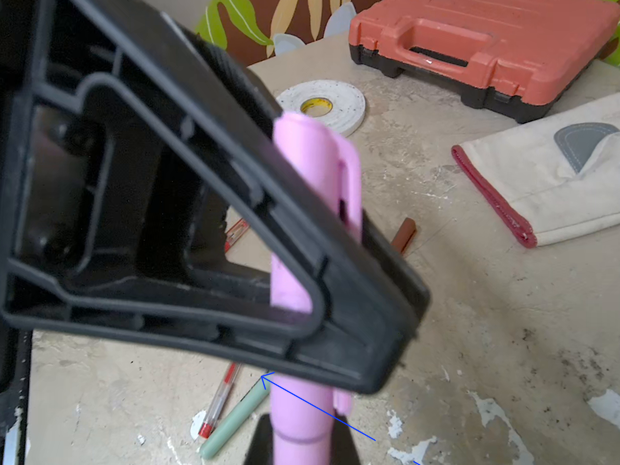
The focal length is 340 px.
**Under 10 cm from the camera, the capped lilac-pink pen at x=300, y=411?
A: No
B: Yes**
B

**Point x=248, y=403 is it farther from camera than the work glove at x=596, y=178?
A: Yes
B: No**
B

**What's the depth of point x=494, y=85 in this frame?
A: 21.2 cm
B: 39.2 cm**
B

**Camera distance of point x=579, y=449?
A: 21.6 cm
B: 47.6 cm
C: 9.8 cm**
A

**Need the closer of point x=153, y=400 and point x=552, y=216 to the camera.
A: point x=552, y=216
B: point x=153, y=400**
B

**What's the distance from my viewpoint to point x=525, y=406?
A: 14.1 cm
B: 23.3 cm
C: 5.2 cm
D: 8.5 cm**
B

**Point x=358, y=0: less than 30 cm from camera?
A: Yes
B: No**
B

